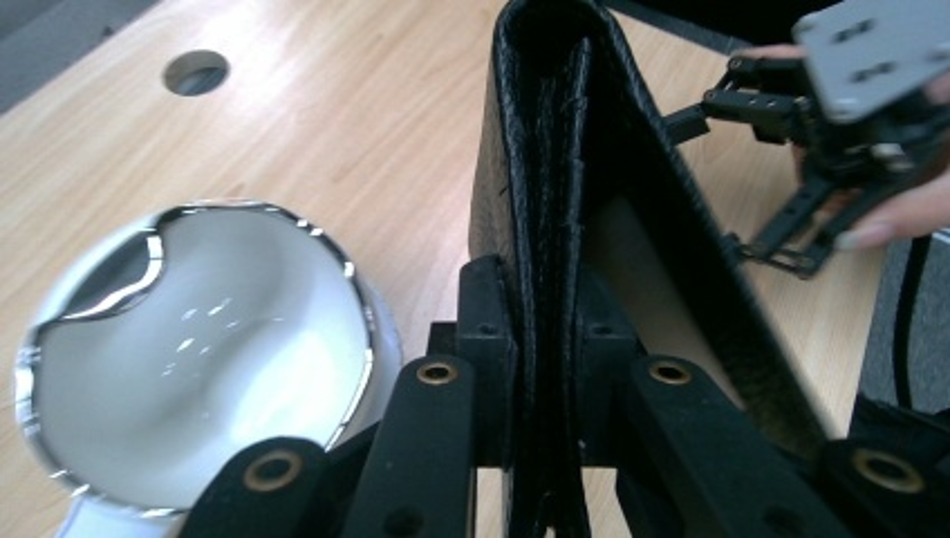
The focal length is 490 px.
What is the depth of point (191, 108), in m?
0.36
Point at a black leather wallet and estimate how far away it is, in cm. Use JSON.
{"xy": [641, 227], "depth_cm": 10.9}
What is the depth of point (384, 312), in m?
0.29
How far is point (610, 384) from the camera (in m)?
0.08
